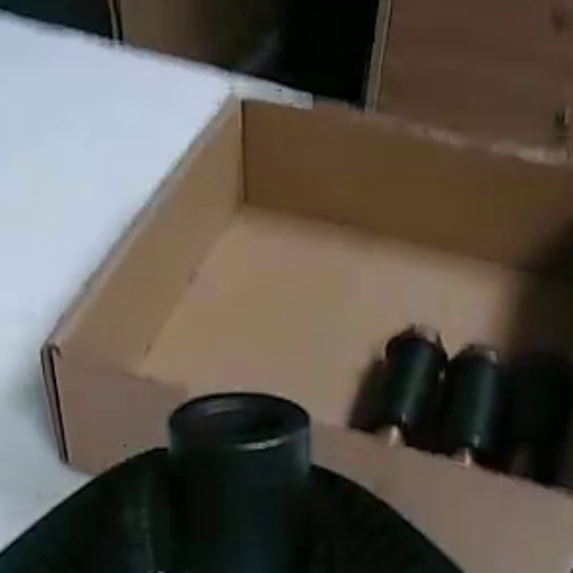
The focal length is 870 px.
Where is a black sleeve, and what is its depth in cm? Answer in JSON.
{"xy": [237, 570], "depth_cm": 12.3}
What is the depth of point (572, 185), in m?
0.32
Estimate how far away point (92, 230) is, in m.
0.36
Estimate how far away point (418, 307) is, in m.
0.33
